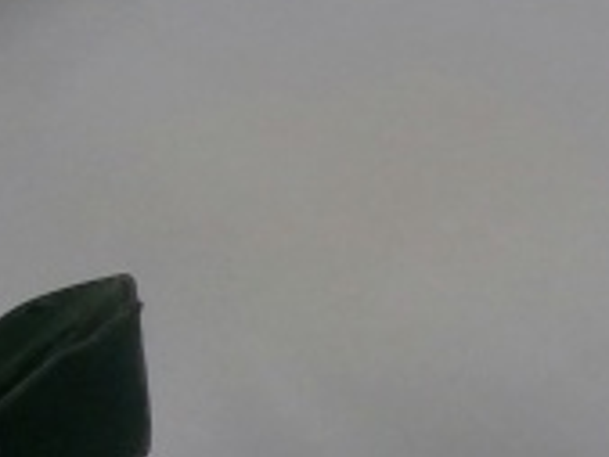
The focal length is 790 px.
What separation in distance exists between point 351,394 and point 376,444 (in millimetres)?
15

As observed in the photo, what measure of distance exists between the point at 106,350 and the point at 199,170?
0.588 ft

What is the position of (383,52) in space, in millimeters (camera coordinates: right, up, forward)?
(31, 67, 299)

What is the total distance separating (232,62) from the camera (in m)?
0.305

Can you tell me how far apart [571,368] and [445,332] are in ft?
0.107

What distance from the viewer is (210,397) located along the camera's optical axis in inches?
7.50

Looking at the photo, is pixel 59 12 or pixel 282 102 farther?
pixel 59 12

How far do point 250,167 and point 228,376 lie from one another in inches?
3.24

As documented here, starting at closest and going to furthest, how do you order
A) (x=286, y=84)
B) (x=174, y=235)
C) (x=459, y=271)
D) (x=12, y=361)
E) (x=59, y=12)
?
(x=12, y=361) < (x=459, y=271) < (x=174, y=235) < (x=286, y=84) < (x=59, y=12)

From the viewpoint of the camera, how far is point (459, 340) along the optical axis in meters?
0.191

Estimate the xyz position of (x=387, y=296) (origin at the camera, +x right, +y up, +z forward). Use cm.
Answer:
(2.2, -1.8, 20.6)

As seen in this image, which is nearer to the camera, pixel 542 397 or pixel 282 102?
pixel 542 397

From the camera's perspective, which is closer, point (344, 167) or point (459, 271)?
point (459, 271)

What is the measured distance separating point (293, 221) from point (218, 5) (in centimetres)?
14.5

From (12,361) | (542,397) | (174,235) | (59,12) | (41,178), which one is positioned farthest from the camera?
(59,12)

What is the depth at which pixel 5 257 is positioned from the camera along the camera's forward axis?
23.9 centimetres

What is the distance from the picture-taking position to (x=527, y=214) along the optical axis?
22.2 cm

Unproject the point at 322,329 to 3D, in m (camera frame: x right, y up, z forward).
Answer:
(0.005, -0.026, 0.201)

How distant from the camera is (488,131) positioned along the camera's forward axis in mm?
254

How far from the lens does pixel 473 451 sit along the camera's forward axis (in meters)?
0.167

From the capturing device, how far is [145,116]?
28.6 cm

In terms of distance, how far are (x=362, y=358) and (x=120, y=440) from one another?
11.4 centimetres

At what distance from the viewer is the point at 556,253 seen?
20.8cm
